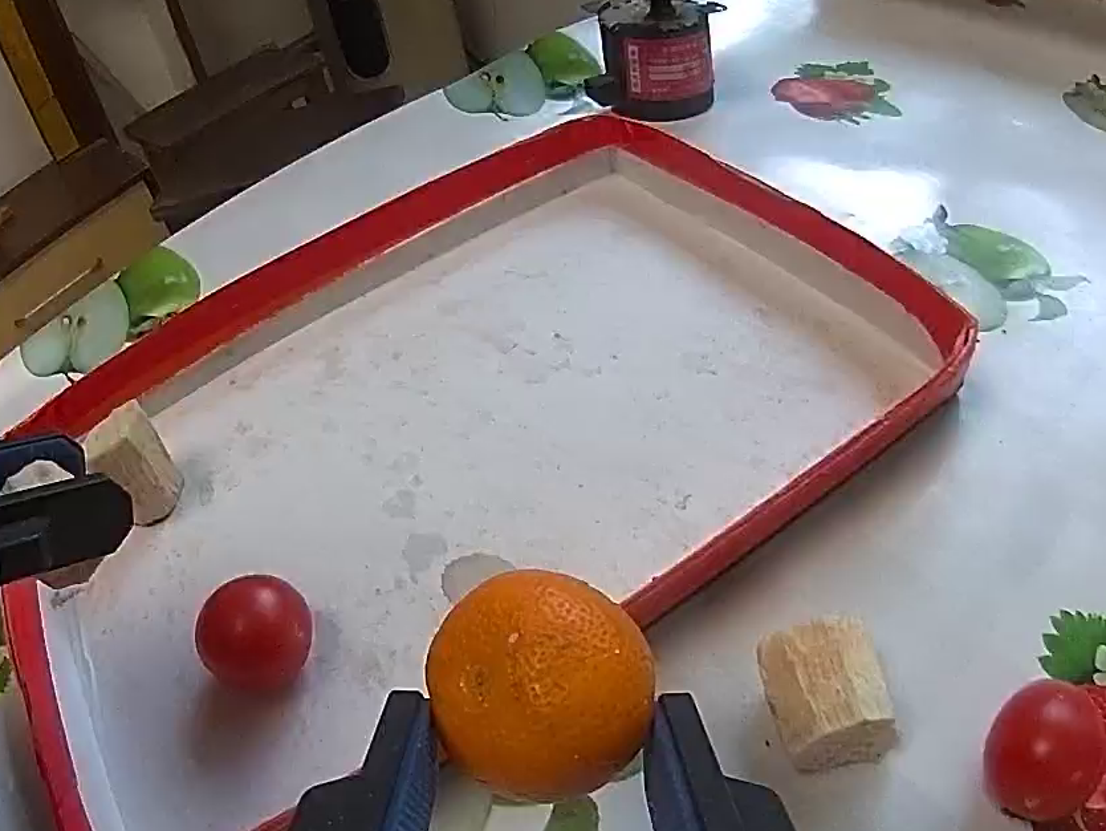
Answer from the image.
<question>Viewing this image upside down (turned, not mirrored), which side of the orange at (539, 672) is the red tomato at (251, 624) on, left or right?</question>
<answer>Right</answer>
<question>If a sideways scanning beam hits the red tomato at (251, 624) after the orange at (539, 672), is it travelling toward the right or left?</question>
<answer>Left</answer>
